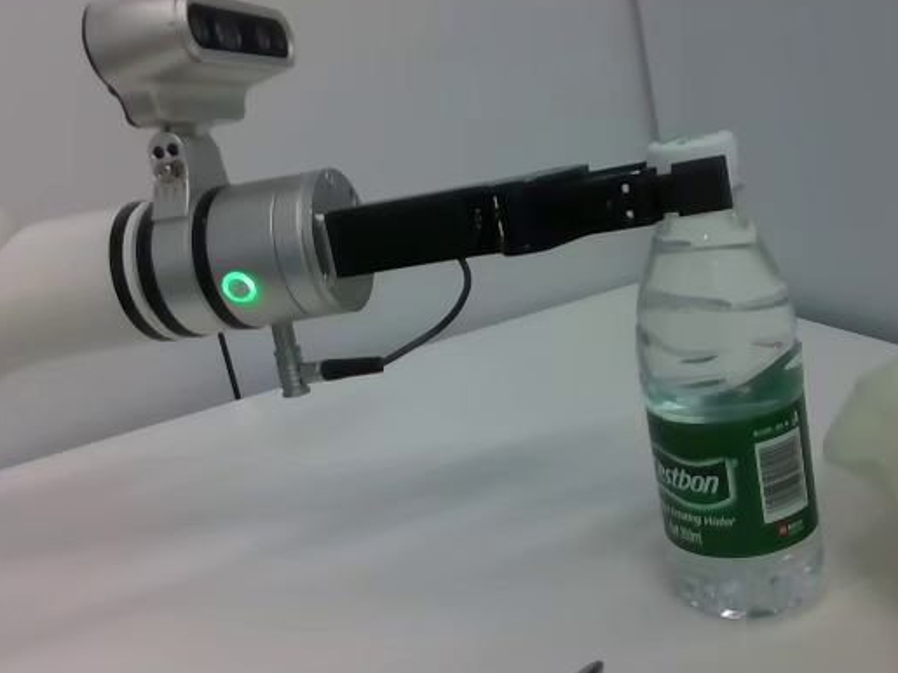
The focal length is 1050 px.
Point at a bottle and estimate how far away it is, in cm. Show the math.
Position in the image: (719, 353)
Edges: (693, 140), (752, 617)
Apparent size = sqrt((752 - 693)**2 + (617 - 140)**2) = 481 px
Actual size ~ 17.7 cm
Distance from the camera = focal length * actual size / apparent size = 1050 * 17.7 / 481 = 38.6 cm
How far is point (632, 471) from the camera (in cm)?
53.8
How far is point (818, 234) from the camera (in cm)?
71.8
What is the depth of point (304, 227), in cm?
38.3
